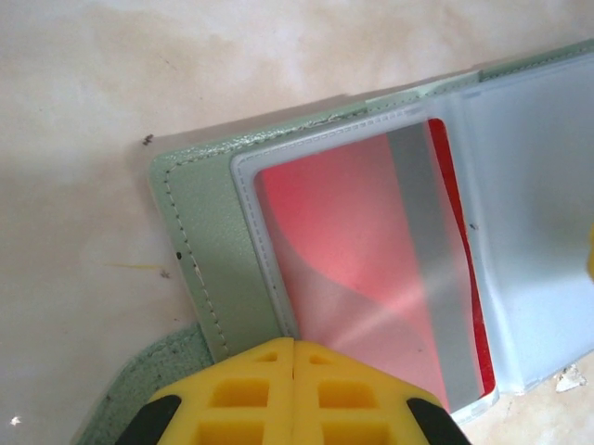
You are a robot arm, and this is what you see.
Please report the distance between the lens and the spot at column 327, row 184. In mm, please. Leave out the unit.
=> 95
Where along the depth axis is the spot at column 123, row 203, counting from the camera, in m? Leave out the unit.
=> 0.083
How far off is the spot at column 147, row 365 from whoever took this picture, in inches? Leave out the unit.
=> 3.4
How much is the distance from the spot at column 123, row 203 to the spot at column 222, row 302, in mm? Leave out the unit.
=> 33
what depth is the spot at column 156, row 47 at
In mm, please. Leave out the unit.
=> 84
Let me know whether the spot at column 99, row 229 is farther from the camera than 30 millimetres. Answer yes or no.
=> yes
